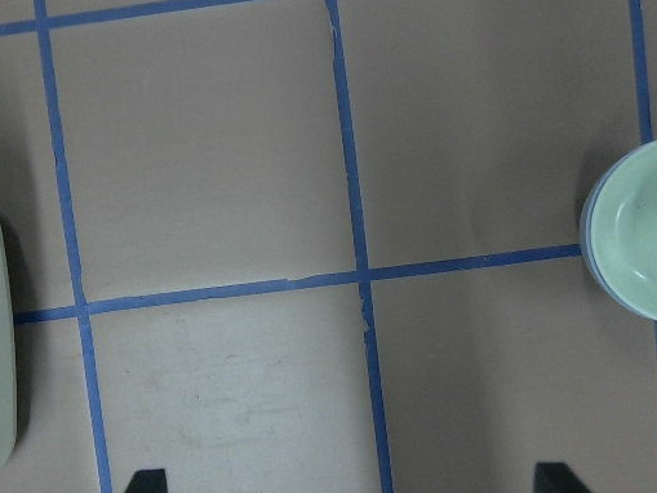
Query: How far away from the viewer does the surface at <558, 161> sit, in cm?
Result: Approximately 49 centimeters.
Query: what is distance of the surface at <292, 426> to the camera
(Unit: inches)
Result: Looks like 20 inches.
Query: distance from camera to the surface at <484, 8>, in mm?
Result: 478 millimeters, roughly.
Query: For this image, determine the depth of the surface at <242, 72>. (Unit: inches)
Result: It's 19 inches away.
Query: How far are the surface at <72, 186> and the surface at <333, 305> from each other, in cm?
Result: The distance is about 24 centimeters.
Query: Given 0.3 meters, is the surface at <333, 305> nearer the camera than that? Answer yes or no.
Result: No.
